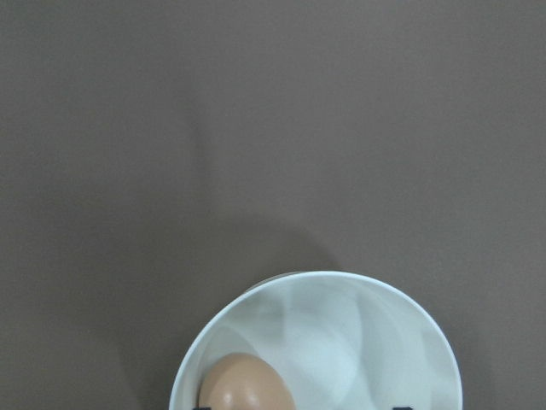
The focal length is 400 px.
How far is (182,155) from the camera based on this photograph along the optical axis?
18.7 cm

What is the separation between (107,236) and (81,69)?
77 mm

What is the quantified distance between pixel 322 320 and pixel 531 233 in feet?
0.399

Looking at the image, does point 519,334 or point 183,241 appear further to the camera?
point 519,334

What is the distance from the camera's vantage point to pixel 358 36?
0.192 metres

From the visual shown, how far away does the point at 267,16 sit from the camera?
186 millimetres

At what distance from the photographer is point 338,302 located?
0.625 ft

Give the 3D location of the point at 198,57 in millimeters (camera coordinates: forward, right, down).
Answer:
(184, -35, -69)

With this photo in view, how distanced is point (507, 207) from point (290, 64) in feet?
0.440

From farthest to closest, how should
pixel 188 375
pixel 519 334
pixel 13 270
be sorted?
1. pixel 519 334
2. pixel 13 270
3. pixel 188 375

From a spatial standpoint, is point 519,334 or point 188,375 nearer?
point 188,375

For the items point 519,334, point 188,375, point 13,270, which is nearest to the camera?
point 188,375

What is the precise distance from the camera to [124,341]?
7.53 inches

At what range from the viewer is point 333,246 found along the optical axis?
0.199 m

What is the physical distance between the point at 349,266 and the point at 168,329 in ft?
0.310

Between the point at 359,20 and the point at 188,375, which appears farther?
the point at 359,20

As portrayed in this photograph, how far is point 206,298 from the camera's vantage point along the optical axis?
19.4 centimetres

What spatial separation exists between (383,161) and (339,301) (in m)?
0.073

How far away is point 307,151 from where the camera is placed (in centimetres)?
19.3

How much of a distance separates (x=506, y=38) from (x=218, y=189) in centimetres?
16.4

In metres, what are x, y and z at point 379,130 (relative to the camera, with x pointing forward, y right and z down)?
(0.196, 0.052, -0.038)

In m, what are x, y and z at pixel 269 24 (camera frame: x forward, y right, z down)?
(0.187, -0.002, -0.086)

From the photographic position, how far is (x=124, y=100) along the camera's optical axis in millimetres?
182
